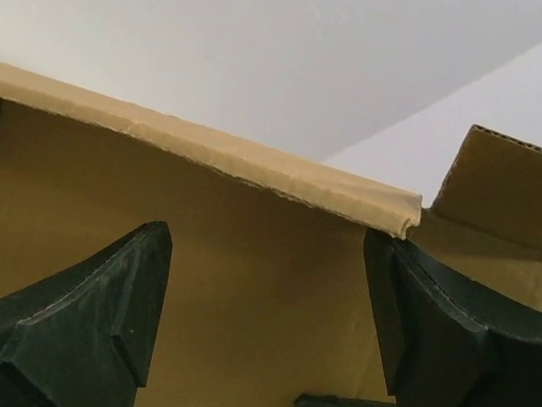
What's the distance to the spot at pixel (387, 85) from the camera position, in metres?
0.651m

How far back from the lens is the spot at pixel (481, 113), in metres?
0.662m

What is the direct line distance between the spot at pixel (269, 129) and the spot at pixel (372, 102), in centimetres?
15.4cm

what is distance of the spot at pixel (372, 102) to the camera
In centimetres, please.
67.7cm

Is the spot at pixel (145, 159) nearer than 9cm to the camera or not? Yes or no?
no

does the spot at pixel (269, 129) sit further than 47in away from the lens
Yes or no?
no

